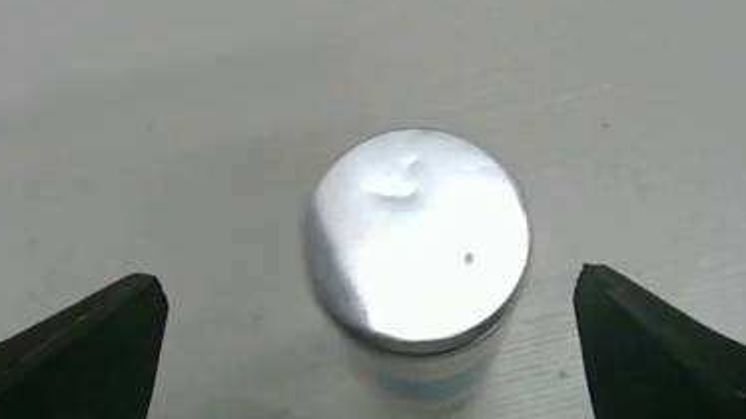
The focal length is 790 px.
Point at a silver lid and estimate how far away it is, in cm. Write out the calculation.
Position in the image: (415, 230)
Edge pixels: (416, 130), (416, 354)
Apparent span = 354 − 130 = 224 px
Real span ≈ 5.7 cm
Distance = focal length × real span / apparent span = 790 × 5.7 / 224 = 20.1 cm
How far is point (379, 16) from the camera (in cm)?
39.5
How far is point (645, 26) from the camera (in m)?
0.385
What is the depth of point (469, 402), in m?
0.322
